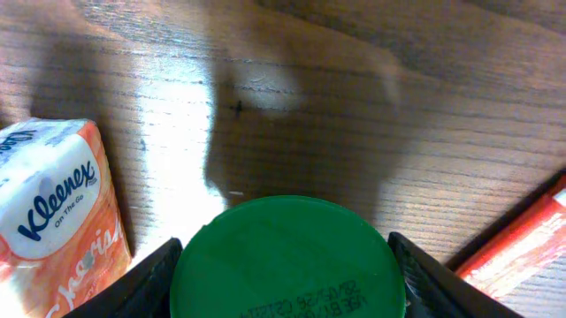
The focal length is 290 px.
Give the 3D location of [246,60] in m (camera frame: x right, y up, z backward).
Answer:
(-0.010, 0.029, -0.086)

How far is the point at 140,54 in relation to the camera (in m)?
0.086

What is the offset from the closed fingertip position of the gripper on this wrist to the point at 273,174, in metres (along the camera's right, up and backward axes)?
(-0.002, 0.029, -0.012)

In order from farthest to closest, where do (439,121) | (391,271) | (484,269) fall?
1. (484,269)
2. (439,121)
3. (391,271)

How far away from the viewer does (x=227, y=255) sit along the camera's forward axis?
0.254 feet

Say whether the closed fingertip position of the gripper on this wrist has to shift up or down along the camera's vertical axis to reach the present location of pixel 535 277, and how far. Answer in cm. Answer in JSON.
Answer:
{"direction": "down", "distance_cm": 2.2}

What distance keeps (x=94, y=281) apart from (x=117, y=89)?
6.7 centimetres

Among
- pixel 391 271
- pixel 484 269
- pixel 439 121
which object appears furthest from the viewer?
pixel 484 269

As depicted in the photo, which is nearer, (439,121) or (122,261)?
(439,121)

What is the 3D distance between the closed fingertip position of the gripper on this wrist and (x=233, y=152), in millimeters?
41

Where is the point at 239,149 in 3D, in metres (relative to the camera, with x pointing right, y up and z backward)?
(-0.015, 0.003, -0.102)

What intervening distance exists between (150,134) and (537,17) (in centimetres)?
12.2

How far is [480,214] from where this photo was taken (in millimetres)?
115

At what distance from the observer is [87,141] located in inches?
3.65

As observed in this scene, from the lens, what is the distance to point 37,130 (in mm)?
88

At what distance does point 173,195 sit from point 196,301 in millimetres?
50

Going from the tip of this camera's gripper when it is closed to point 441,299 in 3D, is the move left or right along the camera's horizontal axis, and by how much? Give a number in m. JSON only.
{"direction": "right", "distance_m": 0.033}

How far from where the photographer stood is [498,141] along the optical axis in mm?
98

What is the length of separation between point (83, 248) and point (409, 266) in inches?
3.89

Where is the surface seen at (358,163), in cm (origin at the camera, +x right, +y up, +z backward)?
(2.8, -0.2, -10.4)

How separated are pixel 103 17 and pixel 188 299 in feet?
0.268

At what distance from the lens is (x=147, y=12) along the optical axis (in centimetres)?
8.0

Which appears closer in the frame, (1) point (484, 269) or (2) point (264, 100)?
(2) point (264, 100)

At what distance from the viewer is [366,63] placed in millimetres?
86

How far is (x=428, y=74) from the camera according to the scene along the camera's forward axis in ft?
0.286

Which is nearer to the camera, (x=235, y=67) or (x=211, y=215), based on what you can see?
(x=235, y=67)

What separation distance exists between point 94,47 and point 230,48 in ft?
0.135
